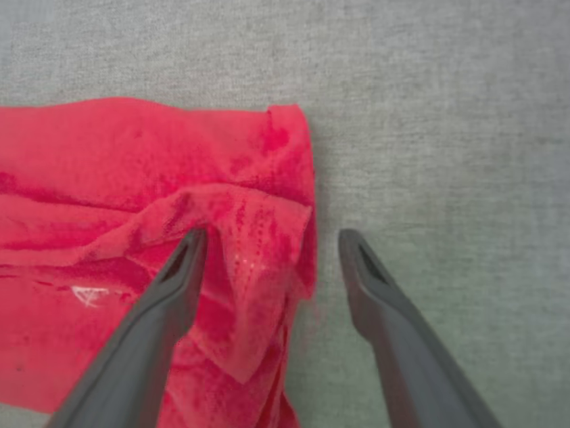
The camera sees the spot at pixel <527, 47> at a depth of 11.2 cm.
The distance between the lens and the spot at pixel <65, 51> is 14.9 cm.
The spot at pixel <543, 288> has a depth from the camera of 10.6 cm.
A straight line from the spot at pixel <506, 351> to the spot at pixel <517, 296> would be 1.8 cm long.
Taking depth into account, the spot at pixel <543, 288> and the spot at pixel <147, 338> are 11.8 cm apart.
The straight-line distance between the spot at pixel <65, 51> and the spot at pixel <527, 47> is 19.1 cm.
